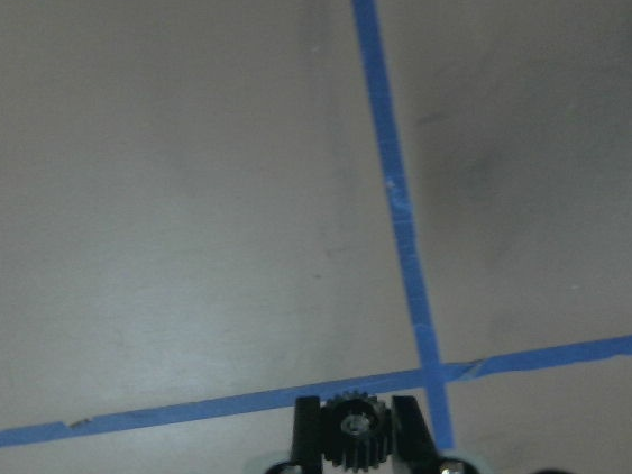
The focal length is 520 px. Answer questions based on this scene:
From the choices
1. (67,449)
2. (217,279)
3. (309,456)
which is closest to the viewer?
(309,456)

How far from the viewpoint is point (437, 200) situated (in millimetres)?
238

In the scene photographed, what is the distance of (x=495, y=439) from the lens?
0.259 metres

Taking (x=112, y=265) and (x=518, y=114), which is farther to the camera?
(x=112, y=265)

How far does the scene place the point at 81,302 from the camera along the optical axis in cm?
25.9

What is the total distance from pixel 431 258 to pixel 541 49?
4.00 inches

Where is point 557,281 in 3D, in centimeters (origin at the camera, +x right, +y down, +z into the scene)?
(11.2, 2.1, 24.2)

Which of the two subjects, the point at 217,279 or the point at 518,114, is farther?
the point at 217,279

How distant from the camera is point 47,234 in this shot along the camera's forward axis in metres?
0.253

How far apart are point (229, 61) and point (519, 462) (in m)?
0.238

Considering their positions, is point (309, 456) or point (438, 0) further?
point (438, 0)

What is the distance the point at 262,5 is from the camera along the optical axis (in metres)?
0.227

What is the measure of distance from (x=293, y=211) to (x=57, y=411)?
0.537ft

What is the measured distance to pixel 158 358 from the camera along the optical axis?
0.858 ft

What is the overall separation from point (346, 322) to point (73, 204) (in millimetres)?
142

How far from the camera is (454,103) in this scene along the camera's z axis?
0.754 feet

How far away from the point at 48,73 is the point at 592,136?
0.245 m

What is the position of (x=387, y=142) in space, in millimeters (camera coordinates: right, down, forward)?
(32, -43, 235)

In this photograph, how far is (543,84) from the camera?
0.226 m

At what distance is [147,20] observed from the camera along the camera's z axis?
0.231 metres

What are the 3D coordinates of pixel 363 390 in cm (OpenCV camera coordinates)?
(2.3, 7.6, 25.8)

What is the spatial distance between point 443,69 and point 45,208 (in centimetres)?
19.6

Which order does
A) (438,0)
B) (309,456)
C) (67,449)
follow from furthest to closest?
(67,449) → (438,0) → (309,456)
